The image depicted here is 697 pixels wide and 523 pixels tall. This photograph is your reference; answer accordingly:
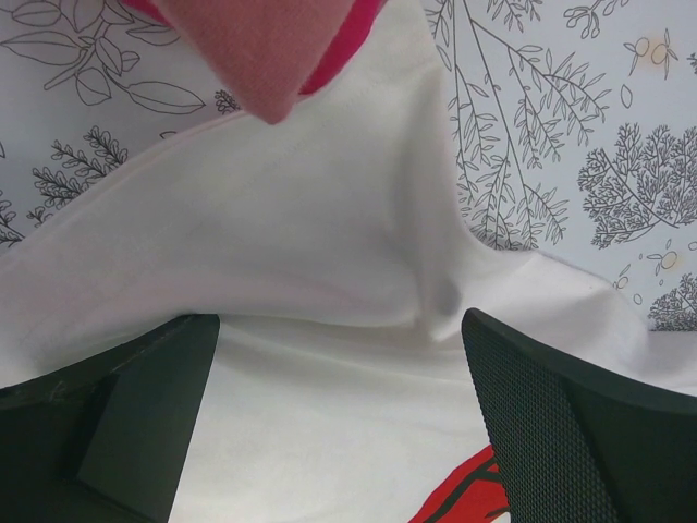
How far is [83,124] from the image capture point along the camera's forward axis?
0.12 metres

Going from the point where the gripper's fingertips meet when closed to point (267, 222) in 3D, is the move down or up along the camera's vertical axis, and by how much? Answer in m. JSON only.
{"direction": "up", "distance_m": 0.032}

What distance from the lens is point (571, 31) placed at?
144mm

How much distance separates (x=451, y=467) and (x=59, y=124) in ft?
0.72

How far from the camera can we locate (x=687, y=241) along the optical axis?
19.8 centimetres

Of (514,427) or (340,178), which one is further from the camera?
(340,178)

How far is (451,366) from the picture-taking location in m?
0.18

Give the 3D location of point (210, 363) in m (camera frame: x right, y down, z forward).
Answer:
(-0.044, 0.033, 0.145)

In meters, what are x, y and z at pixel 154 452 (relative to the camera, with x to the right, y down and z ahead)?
(-0.045, 0.045, 0.102)

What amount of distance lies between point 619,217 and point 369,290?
0.11 meters

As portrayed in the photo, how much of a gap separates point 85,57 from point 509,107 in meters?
0.13

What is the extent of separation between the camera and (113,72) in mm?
116

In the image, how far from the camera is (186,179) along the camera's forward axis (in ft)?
0.43

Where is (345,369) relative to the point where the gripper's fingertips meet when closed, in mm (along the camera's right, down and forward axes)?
(4, 24, 23)

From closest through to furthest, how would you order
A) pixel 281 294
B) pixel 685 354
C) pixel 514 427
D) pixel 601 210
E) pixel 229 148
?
pixel 514 427
pixel 229 148
pixel 281 294
pixel 601 210
pixel 685 354

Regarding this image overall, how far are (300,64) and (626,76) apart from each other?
0.491 feet

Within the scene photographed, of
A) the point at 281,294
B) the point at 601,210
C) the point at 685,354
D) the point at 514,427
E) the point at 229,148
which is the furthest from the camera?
the point at 685,354

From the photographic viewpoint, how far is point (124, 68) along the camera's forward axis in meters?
0.12

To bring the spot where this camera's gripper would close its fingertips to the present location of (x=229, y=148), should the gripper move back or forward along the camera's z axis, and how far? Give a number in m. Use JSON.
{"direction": "back", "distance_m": 0.018}

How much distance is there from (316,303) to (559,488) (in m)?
0.10

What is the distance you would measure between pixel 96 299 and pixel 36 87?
0.06m

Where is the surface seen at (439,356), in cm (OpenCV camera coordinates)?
(4.2, 3.8, 17.9)

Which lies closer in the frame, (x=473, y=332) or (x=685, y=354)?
(x=473, y=332)

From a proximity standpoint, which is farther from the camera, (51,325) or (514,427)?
(51,325)

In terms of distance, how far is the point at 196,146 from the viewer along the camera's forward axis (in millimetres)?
129

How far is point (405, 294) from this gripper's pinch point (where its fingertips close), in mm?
33

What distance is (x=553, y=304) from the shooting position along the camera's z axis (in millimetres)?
190
